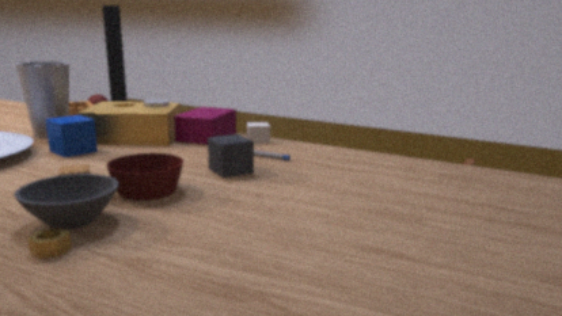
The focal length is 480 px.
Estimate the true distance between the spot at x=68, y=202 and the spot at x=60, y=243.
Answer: Roughly 0.04 m
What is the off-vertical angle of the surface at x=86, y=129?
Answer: Roughly 0°
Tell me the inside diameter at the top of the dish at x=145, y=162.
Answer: Roughly 0.07 m
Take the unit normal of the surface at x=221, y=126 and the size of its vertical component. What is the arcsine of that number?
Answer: Roughly 0°
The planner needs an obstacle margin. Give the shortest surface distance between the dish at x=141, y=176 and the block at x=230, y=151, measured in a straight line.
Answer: Roughly 0.05 m
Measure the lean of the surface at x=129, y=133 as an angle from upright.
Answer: Roughly 0°
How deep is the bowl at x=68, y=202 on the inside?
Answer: Roughly 0.03 m
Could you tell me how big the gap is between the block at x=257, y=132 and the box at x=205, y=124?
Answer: Roughly 0.03 m
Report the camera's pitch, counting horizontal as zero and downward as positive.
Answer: Roughly 16°
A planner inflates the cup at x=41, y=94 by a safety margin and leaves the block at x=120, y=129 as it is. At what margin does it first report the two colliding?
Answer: Roughly 0.04 m
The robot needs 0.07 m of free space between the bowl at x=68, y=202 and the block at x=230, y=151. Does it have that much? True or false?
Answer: True
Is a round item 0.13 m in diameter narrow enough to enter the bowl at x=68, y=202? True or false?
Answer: False
